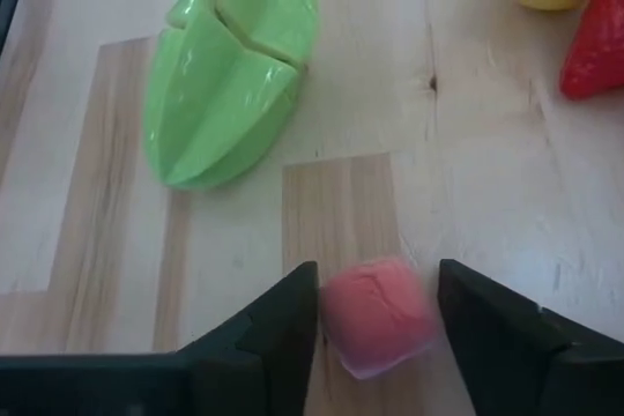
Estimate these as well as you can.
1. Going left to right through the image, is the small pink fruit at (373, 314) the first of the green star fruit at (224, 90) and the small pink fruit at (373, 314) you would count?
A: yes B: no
B
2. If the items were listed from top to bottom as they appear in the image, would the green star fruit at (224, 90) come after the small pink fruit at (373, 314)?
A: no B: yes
A
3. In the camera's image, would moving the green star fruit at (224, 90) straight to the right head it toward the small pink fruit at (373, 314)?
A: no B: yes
B
